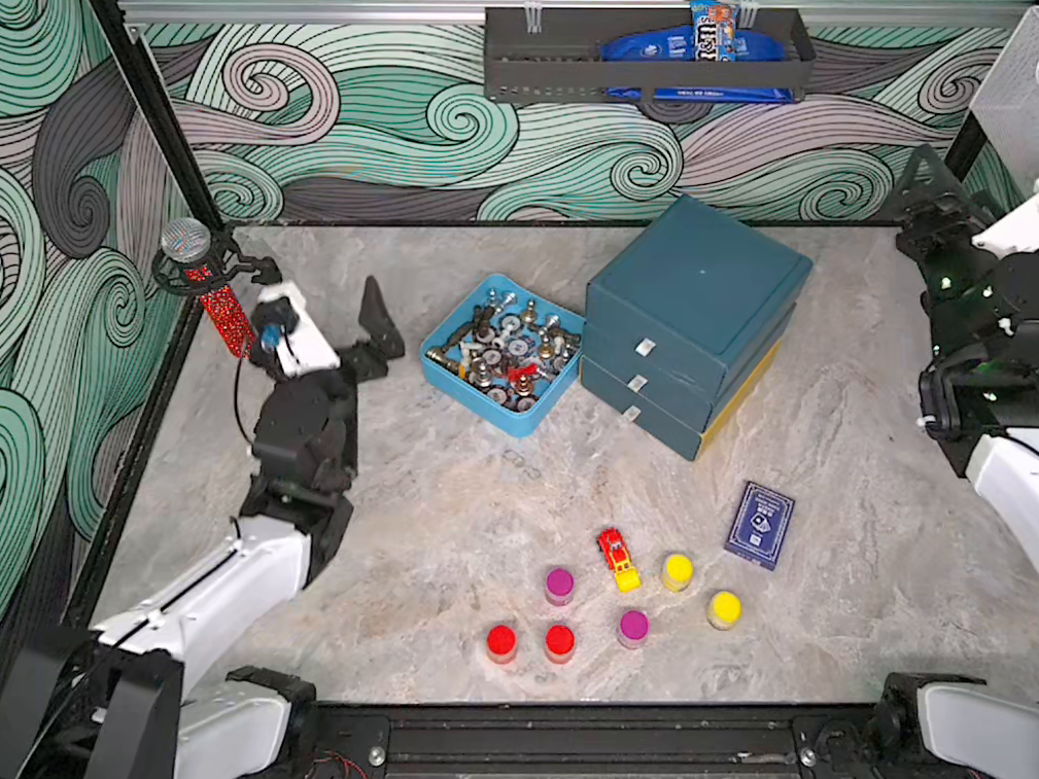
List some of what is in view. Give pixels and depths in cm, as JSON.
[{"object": "teal drawer cabinet", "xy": [685, 326], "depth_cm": 82.1}, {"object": "red yellow toy car", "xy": [613, 544], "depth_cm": 86.7}, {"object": "blue tray of hardware", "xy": [508, 353], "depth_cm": 106.4}, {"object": "blue snack packet", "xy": [660, 41], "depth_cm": 94.3}, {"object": "black tripod with red microphone", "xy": [195, 259], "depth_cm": 84.0}, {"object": "black base rail", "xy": [335, 752], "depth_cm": 73.6}]
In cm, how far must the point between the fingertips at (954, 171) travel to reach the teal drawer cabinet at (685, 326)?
30.2
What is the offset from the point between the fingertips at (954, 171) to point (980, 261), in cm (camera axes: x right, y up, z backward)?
-2.1, -9.0, 7.9
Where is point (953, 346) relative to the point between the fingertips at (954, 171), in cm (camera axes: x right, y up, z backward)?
-6.1, -16.0, 10.7
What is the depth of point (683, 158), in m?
1.197
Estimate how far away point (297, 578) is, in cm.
60.5
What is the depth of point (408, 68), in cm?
107.2
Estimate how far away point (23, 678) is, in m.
0.424
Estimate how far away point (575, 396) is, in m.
1.029
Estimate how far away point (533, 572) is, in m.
0.872
